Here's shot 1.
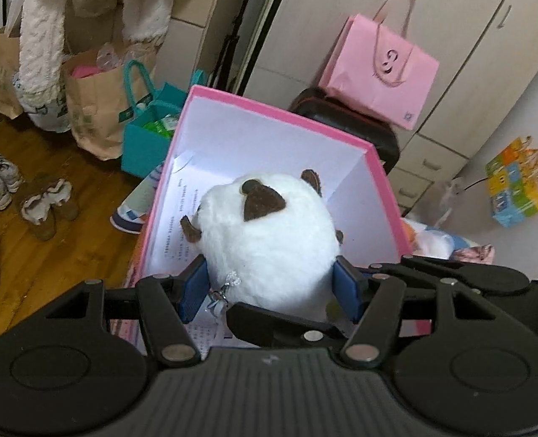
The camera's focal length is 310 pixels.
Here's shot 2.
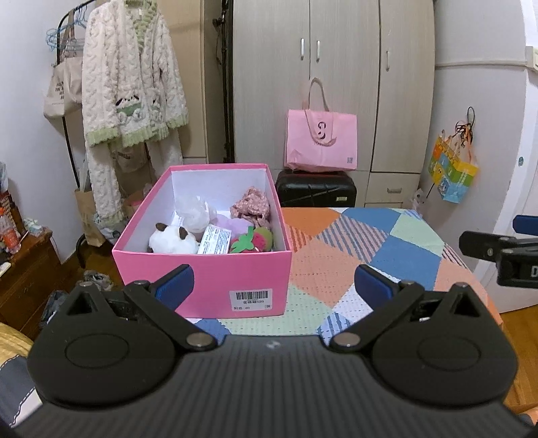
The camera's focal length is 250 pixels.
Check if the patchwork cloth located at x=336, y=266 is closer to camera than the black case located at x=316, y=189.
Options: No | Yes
Yes
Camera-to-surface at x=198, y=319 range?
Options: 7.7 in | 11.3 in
11.3 in
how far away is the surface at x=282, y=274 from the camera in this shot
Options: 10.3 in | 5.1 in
10.3 in
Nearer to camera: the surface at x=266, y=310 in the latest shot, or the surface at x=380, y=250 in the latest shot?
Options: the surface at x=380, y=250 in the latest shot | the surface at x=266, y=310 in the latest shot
the surface at x=266, y=310 in the latest shot
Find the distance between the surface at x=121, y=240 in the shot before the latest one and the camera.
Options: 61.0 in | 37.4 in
37.4 in
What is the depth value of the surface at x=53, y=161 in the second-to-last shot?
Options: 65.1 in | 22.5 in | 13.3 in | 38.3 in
38.3 in
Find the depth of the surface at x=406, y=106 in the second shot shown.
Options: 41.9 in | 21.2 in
41.9 in
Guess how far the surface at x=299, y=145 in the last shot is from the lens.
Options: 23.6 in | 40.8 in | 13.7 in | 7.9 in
40.8 in
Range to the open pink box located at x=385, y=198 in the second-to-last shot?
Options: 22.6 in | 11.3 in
11.3 in
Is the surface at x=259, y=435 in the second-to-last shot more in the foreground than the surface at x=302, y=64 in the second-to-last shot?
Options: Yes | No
Yes
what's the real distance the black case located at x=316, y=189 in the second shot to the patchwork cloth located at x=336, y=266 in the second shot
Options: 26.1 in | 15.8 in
26.1 in
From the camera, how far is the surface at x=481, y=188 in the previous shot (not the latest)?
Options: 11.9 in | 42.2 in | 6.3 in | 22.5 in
42.2 in
